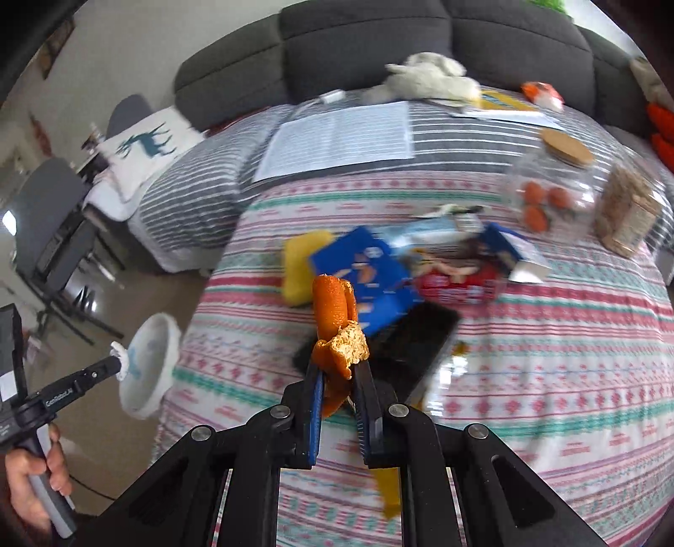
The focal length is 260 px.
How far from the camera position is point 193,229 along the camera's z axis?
2.000 feet

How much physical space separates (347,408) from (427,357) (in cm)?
8.9

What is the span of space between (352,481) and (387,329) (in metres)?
0.14

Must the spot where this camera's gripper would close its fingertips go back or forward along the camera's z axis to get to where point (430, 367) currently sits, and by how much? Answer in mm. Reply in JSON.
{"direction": "forward", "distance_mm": 48}

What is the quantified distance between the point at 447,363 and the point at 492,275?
0.294ft

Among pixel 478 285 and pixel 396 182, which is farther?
pixel 396 182

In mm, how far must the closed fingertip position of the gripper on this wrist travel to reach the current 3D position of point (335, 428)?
119

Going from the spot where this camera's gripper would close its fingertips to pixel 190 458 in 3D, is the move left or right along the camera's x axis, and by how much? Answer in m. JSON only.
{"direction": "left", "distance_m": 0.041}

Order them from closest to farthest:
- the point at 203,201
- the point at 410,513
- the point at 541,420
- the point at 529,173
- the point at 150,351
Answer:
the point at 410,513, the point at 541,420, the point at 529,173, the point at 150,351, the point at 203,201

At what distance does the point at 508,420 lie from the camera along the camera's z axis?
17.1cm

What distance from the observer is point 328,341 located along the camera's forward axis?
104mm

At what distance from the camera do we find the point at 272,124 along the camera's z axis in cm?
65.2

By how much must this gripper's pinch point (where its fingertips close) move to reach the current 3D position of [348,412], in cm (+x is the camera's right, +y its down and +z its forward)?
(0.8, 6.9, 9.0)

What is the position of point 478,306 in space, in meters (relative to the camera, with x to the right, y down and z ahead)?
(0.143, 0.012, 0.240)

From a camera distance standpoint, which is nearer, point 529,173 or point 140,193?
point 529,173

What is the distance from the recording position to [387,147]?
370 millimetres

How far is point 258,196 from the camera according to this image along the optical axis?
0.47 meters

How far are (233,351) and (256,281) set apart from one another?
9.9 centimetres

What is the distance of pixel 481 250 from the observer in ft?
0.72

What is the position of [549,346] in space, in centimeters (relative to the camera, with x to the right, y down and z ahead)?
(20.8, 5.0, 19.2)

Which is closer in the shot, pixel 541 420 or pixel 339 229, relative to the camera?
pixel 541 420

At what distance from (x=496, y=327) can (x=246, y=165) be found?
22.40 inches

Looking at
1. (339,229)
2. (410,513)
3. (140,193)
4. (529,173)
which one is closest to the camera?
(410,513)

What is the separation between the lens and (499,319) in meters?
0.22

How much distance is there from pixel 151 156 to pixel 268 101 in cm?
46.5

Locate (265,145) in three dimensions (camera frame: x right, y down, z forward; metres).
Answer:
(-0.168, -0.342, 0.504)

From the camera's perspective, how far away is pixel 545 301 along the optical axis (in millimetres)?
217
